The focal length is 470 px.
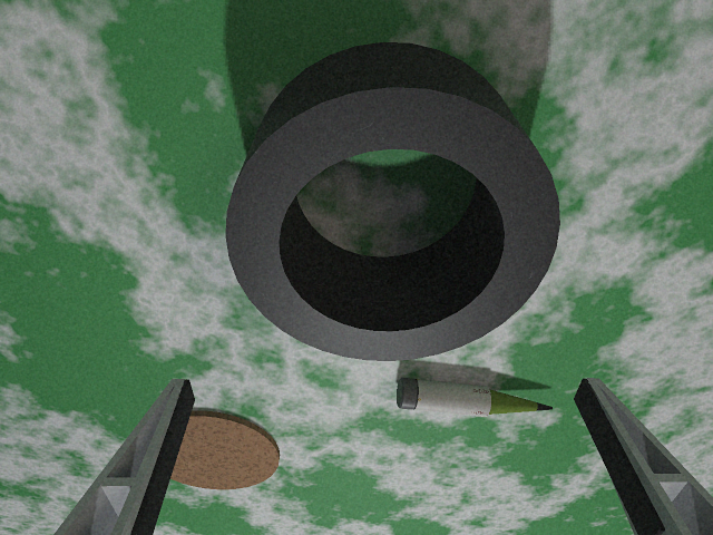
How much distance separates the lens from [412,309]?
0.192 metres

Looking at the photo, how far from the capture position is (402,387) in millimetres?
267

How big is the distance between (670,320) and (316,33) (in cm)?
22.4

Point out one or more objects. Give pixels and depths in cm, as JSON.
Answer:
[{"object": "marker", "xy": [459, 398], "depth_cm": 26.8}, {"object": "coaster", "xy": [224, 453], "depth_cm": 32.3}]

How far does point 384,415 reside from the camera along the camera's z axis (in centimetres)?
30.1

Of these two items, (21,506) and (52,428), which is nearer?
(52,428)

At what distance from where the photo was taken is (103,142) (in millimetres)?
188

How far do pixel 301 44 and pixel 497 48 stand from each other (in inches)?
2.69

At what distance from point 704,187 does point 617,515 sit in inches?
12.14

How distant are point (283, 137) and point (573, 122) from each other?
0.378 ft

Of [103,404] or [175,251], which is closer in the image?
[175,251]

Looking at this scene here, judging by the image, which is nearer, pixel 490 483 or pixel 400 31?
pixel 400 31

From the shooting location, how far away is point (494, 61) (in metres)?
0.168

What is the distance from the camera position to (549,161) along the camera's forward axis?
0.192 meters

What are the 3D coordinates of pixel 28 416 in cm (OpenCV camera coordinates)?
(-21.1, 9.5, 30.4)

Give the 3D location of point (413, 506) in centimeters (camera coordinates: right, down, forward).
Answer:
(4.6, 19.1, 37.9)

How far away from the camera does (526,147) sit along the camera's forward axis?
13.7 cm

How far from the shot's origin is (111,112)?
7.09 inches
